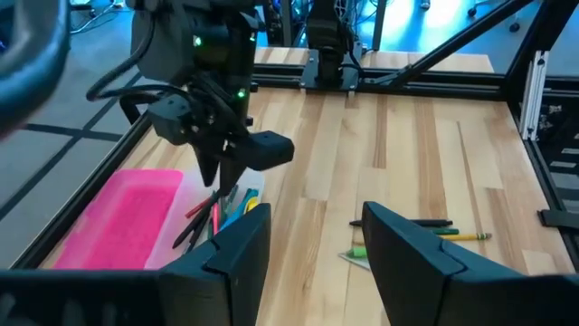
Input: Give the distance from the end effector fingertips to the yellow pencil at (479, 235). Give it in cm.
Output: 39.4 centimeters away.
